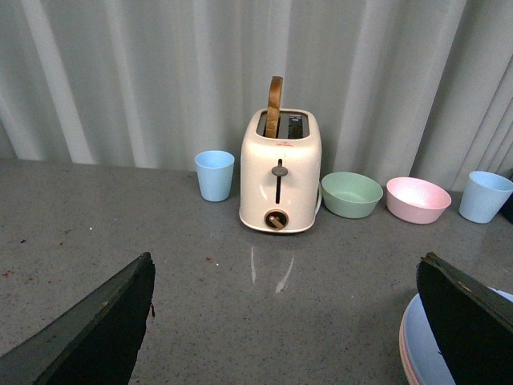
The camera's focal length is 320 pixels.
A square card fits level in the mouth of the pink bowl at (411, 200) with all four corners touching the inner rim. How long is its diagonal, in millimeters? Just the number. 111
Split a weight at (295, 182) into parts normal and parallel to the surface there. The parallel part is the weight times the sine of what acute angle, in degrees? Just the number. 88
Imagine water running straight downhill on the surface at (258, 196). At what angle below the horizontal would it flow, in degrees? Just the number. 88
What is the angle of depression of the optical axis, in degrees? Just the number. 30
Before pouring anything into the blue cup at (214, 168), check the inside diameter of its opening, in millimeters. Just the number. 72
